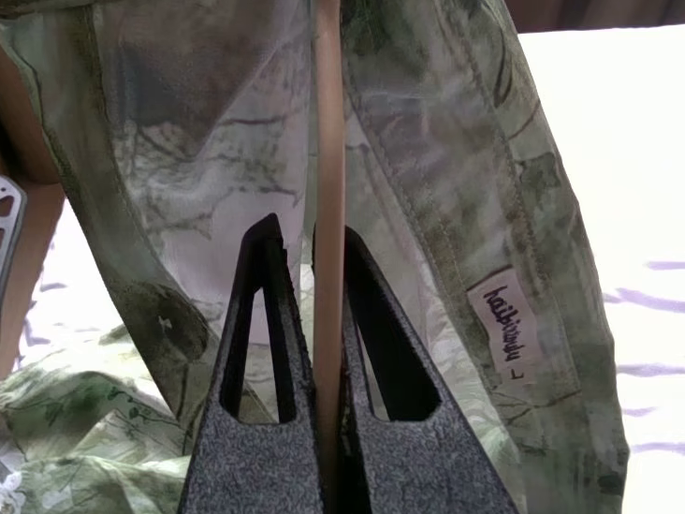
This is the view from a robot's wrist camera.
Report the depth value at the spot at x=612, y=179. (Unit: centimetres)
About 65.1 centimetres
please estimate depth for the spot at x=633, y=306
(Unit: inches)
About 21.1 inches
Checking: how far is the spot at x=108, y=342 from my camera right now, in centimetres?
About 49.5 centimetres
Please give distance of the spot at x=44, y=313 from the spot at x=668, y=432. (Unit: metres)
About 0.518 metres
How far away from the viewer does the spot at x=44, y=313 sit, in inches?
About 21.1 inches
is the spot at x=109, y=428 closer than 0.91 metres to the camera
Yep
